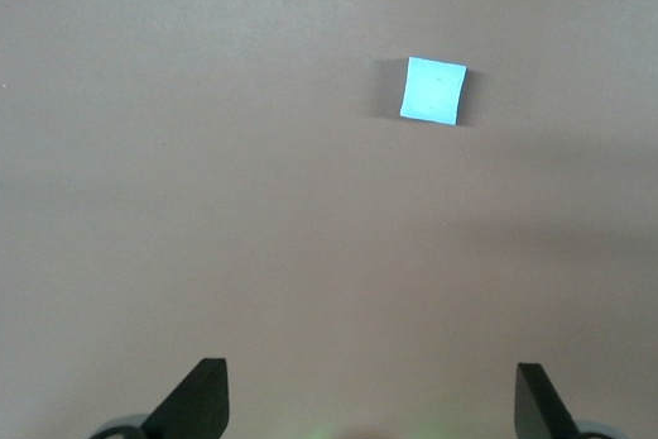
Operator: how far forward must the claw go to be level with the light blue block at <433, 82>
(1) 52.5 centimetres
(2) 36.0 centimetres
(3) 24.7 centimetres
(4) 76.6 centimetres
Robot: 2
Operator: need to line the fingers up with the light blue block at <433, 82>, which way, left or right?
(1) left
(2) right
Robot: 2
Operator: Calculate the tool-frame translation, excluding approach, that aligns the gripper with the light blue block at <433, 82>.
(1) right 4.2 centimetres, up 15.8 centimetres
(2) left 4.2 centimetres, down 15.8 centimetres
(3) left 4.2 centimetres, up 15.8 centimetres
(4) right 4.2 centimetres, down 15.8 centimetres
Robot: 1
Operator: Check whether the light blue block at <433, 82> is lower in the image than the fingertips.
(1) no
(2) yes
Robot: 1
